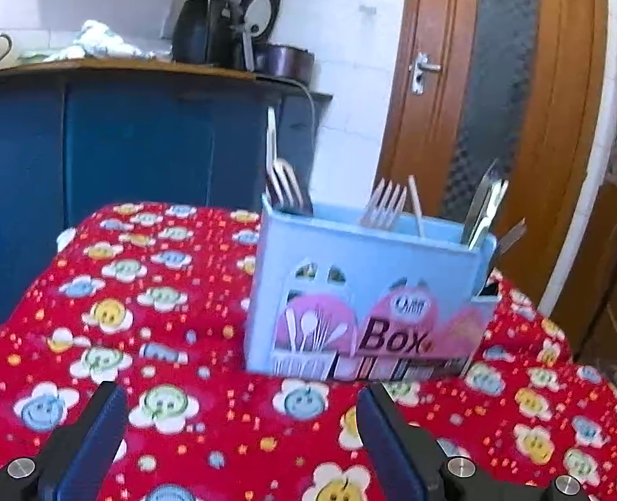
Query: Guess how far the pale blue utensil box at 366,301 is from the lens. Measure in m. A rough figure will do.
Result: 0.25 metres.
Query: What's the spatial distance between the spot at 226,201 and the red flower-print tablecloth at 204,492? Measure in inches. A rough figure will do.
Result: 42 inches.
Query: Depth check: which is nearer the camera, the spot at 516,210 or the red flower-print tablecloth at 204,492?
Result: The red flower-print tablecloth at 204,492.
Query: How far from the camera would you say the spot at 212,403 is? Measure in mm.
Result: 219 millimetres.
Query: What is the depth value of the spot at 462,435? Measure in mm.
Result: 227 millimetres.
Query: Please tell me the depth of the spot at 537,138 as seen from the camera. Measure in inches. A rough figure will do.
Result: 53 inches.
